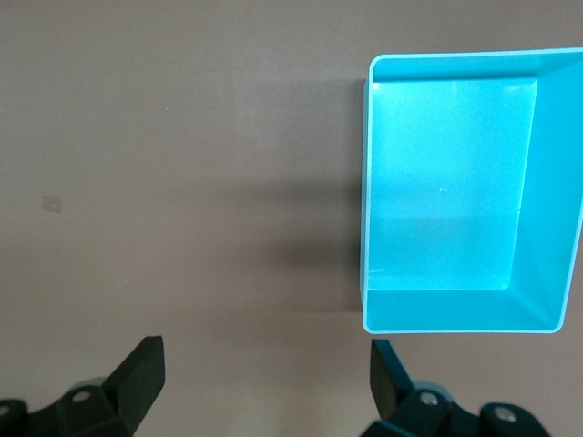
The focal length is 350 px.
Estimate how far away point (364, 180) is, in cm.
42.2
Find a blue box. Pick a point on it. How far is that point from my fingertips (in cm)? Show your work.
Where the fingertips would meet: at (270, 348), depth ≈ 16.4 cm
Blue box: at (472, 163), depth ≈ 47.7 cm
Forward = object depth - fingertip depth = 47.7 - 16.4 = 31.3 cm
Right of the fingertips ≈ 25.4 cm
Down from the fingertips ≈ -13.7 cm
Total distance = √(forward² + right² + down²) = √(31.3² + 25.4² + (-13.7)²) = 42.6 cm
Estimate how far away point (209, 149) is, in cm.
48.9
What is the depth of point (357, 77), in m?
0.457
